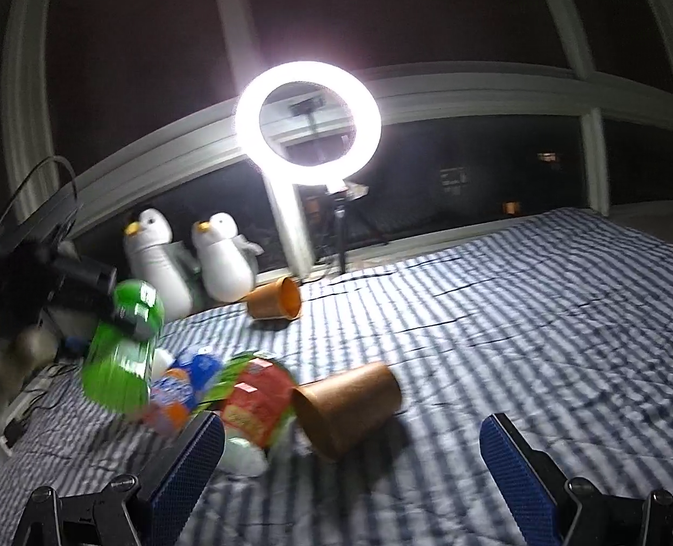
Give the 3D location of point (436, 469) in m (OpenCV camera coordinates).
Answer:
(0.077, 0.150, 0.214)

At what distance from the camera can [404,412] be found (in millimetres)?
285

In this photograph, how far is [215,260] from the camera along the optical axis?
0.69 meters

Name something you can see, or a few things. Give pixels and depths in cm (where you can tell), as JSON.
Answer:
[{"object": "blue-and-orange cup", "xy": [187, 379], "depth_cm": 34.9}, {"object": "brown paper cup", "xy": [349, 406], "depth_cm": 24.3}, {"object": "ring light", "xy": [307, 122]}, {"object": "red-and-green cup", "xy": [254, 406], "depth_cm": 25.0}]

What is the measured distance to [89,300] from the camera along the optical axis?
17.9 centimetres

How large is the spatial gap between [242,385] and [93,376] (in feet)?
0.43

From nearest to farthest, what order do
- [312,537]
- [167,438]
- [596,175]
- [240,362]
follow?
[312,537], [240,362], [167,438], [596,175]

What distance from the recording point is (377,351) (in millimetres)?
397

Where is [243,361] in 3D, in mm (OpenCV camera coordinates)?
(-86, 80, 288)

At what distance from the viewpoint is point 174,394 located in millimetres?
323

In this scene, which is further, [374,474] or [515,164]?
[515,164]

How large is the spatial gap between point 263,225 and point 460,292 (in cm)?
49.3

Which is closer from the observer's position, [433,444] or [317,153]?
[433,444]

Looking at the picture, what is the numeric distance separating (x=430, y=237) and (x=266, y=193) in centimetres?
40.3

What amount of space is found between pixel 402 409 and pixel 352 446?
0.07 meters

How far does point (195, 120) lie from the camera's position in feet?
2.12

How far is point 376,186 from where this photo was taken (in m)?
0.77

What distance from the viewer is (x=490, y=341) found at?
1.153ft
